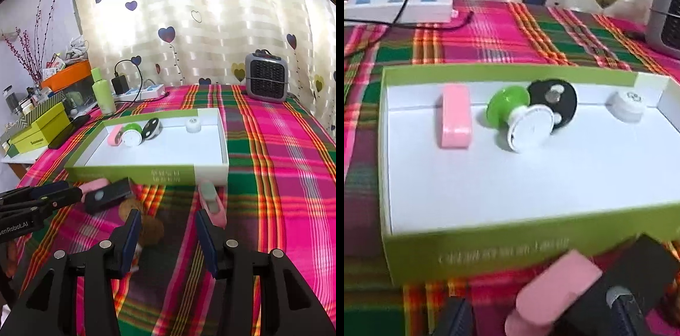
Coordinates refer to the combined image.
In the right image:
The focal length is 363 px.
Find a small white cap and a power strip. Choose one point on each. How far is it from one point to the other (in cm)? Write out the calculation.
Small white cap: pixel (626, 104), depth ≈ 27.4 cm
Power strip: pixel (395, 1), depth ≈ 34.7 cm
Gap across the image ≈ 28.8 cm
Depth gap = 34.7 - 27.4 = 7.3 cm
Total distance = √(gap across the image² + depth gap²) = √(28.8² + 7.3²) = 29.7 cm
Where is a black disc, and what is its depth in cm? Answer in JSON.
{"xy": [555, 98], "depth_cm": 23.9}
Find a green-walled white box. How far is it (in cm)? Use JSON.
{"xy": [558, 245], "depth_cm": 16.3}
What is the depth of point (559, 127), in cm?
24.1
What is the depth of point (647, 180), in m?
0.24
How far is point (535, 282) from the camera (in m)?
0.14
